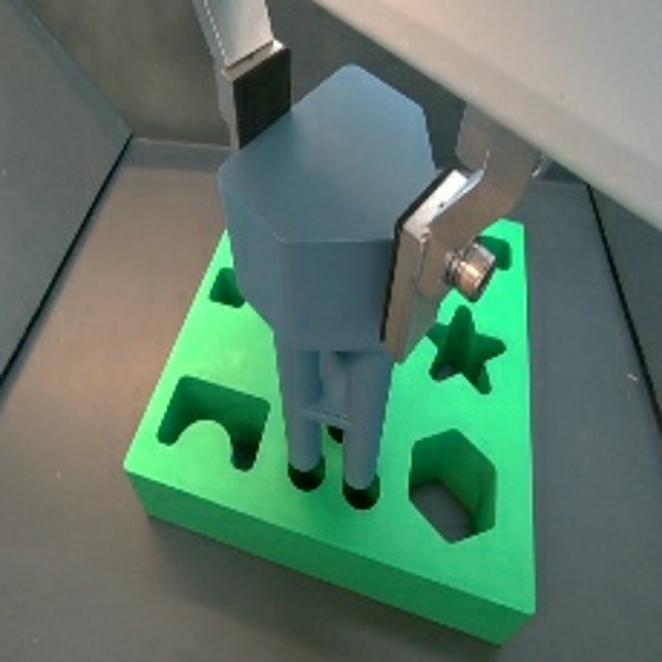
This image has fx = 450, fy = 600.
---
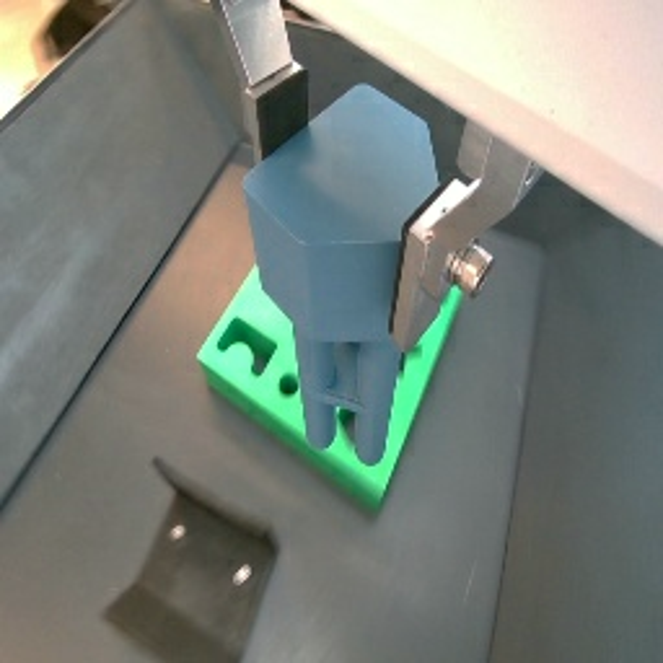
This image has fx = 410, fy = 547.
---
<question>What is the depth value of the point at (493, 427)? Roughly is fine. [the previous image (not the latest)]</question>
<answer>About 27 centimetres</answer>
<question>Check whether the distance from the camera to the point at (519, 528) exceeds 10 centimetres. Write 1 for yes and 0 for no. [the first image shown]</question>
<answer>1</answer>
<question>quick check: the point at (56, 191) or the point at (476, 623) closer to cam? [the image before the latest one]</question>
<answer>The point at (476, 623)</answer>
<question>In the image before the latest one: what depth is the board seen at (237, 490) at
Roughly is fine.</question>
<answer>About 25 centimetres</answer>
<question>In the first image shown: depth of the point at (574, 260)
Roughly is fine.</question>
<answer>About 42 centimetres</answer>
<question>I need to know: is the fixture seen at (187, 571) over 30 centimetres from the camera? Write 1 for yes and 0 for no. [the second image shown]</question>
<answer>1</answer>
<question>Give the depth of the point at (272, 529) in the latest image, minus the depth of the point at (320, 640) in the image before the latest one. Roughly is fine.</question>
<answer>16 centimetres</answer>
